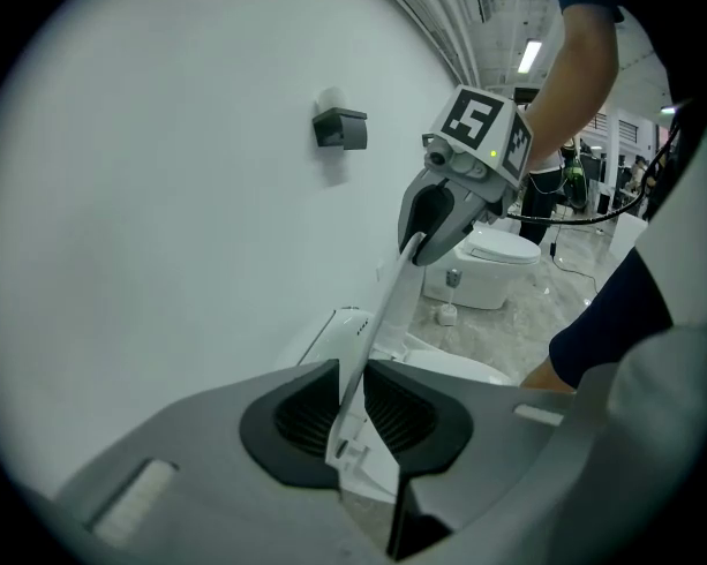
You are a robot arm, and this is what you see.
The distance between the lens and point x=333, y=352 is 36 centimetres.
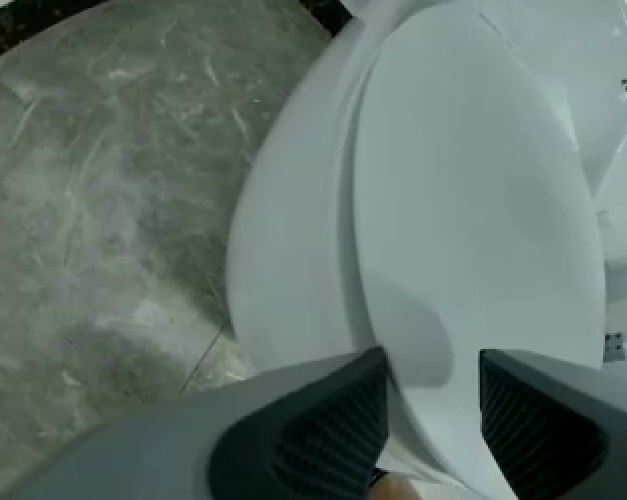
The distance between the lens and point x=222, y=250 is 54 centimetres.
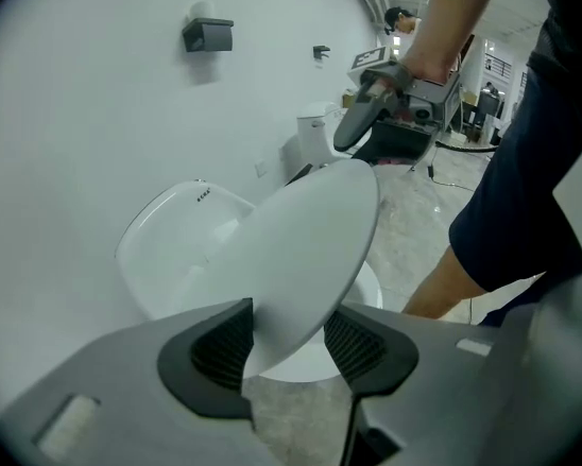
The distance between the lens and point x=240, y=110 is 66 centimetres.
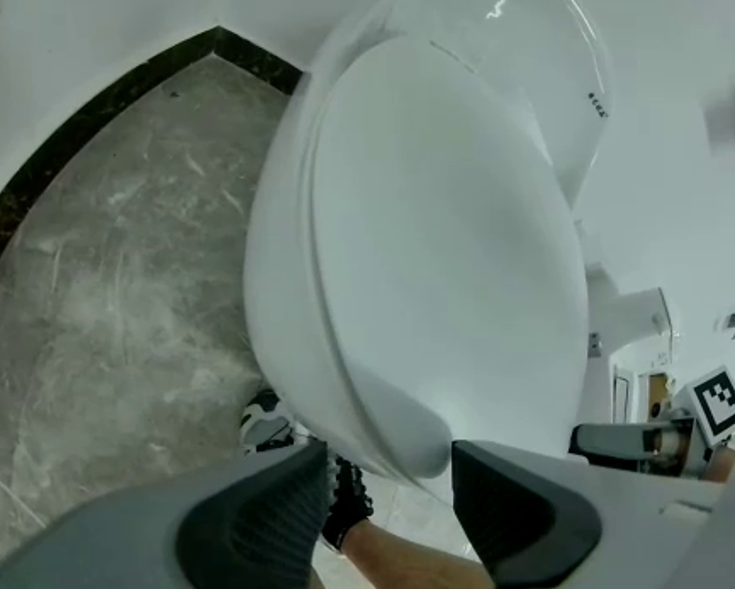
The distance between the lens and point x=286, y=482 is 6 centimetres.
